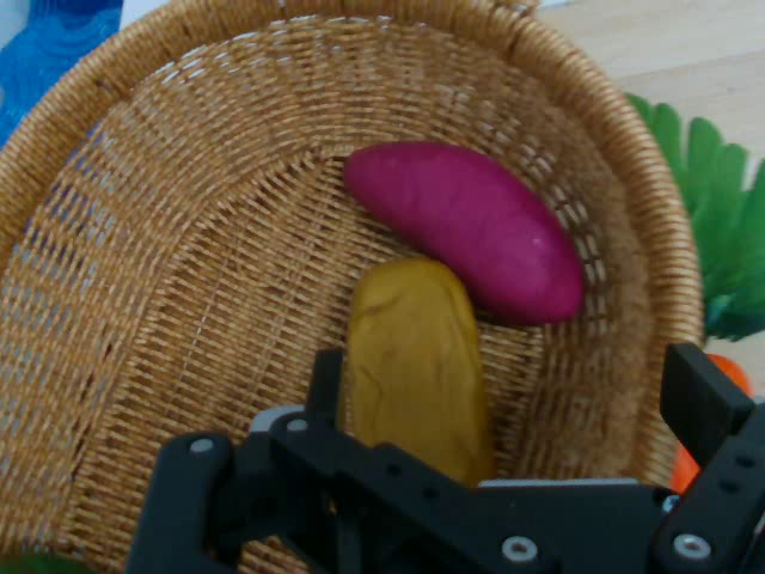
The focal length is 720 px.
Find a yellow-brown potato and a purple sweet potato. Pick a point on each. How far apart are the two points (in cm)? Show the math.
Yellow-brown potato: pixel (412, 358), depth ≈ 24.4 cm
Purple sweet potato: pixel (466, 227), depth ≈ 26.3 cm
Difference in the image plane ≈ 5.0 cm
Depth difference = 26.3 − 24.4 = 1.9 cm
Distance = √(difference in the image plane² + depth difference²) = √(5.0² + 1.9²) = 5.3 cm
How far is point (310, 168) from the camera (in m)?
0.334
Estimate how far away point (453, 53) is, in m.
0.290
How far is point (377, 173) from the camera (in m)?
0.289
